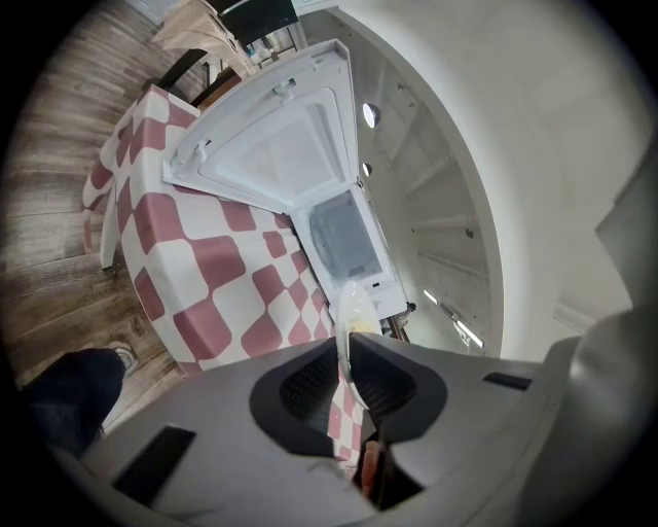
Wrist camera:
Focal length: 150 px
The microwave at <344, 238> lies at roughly 71.4 cm from the camera.
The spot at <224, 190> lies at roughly 21.3 cm from the camera.
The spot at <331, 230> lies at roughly 70.9 cm from the camera.
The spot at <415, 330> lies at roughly 445.4 cm from the camera.
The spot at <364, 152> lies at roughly 407.6 cm from the camera.
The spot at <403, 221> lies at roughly 444.7 cm from the camera.
